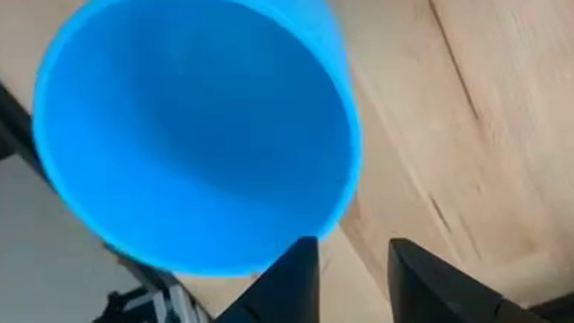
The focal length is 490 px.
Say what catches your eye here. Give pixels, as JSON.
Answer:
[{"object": "bright blue mug", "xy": [195, 132]}]

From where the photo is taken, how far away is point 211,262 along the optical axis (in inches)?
5.98

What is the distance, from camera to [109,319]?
0.486 m

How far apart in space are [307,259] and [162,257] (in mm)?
73

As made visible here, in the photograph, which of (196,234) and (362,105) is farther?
(362,105)

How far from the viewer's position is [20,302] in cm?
145.7

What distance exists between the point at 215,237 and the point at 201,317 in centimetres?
13.9

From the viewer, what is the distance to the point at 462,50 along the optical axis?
19.9cm

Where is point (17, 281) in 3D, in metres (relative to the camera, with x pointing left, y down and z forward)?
(0.768, 0.344, 1.418)

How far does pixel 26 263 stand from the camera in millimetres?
1379

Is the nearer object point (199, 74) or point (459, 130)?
point (199, 74)

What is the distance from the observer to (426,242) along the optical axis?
248 millimetres

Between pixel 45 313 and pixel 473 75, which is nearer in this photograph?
pixel 473 75

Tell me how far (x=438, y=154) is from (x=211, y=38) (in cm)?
11.4

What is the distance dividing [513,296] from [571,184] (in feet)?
0.248

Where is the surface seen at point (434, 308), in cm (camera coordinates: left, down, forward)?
(-2.4, 2.4, 7.7)

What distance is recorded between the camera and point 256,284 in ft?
0.261

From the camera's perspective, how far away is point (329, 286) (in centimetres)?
26.9
